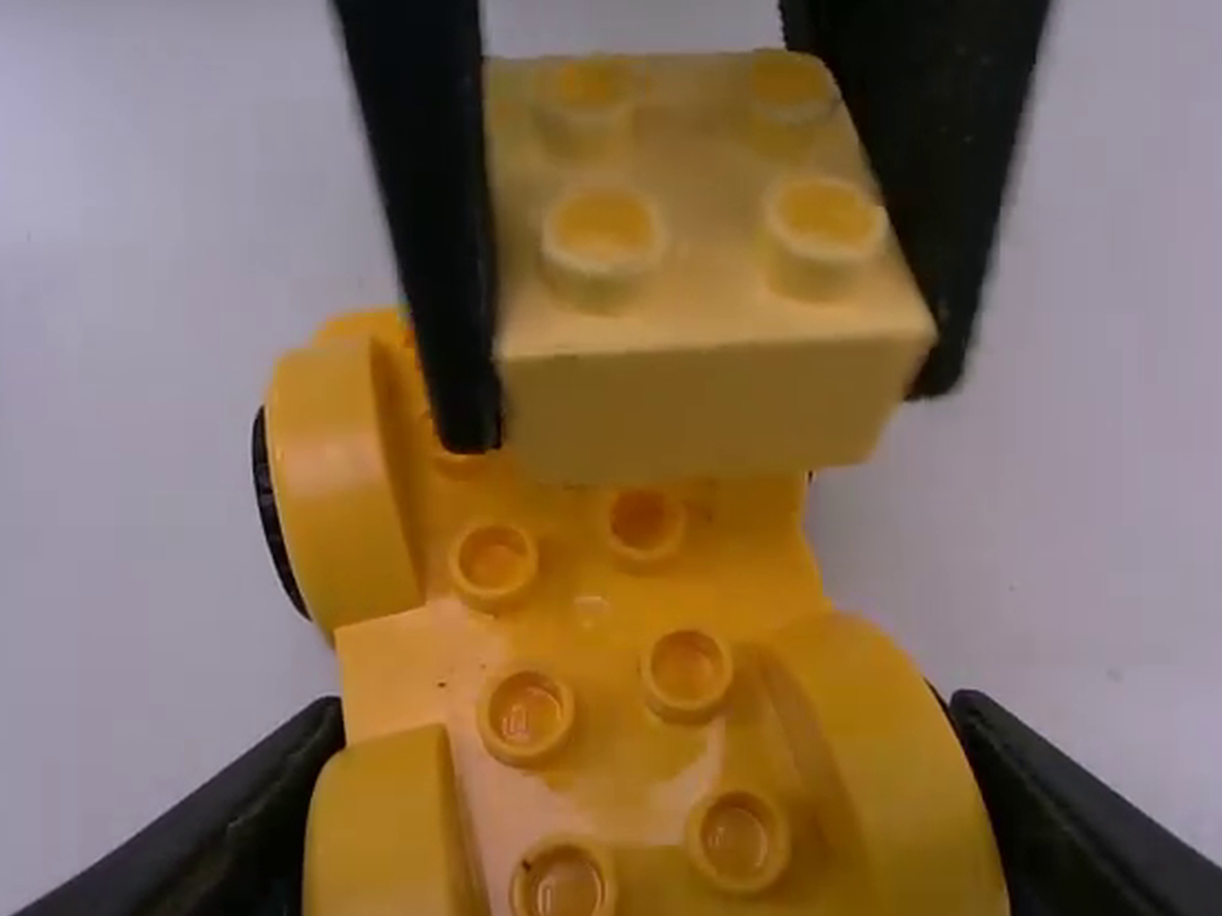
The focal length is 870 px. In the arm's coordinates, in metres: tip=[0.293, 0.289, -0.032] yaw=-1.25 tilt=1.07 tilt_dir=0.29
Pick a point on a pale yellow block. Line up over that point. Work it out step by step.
Pale yellow block: pixel (690, 311)
Going straight down, the gripper lands at: (654, 748)
Error right in the picture ≈ 0.001 m
Error up in the picture ≈ 0.016 m
Picture right, in the arm's axes = (cos(yaw), sin(yaw)) = (cos(-1.25), sin(-1.25)) = (0.315, -0.949)
Picture up, in the arm's axes = (-sin(yaw), cos(yaw)) = (0.949, 0.315)
Move = error right · picture right + error up · picture up = 0.001 · (0.315, -0.949) + 0.016 · (0.949, 0.315) = (0.015, 0.004) m
Goal = tip + move = (0.293, 0.289) + (0.015, 0.004) = (0.308, 0.293) m
Distance to move = √(0.015² + 0.004²) = 0.016 m
Already lined up (within 0.02 m)? 0.016 < 0.02, so yes
